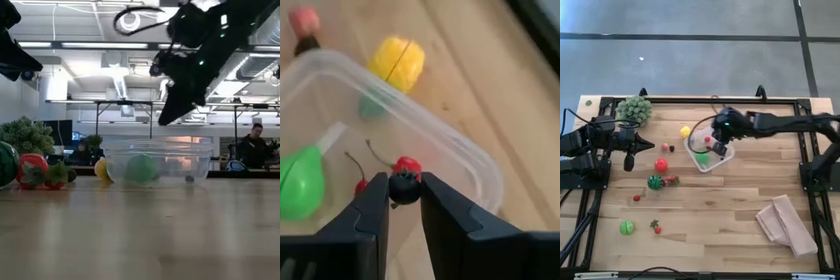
I need to know which is nearer the camera, the tupperware @ 470,168 or the green pear @ 291,185.
green pear

Say whether point 447,119 sits closer to the lens than the small dark berry @ 403,188 does.
no

distance camera point 477,34
Report lengths in inches. Number only.
12.1

I'd like to know how much farther point 505,154 is than point 458,201 from where the camera is. Report lengths in inches. Number only.
7.1

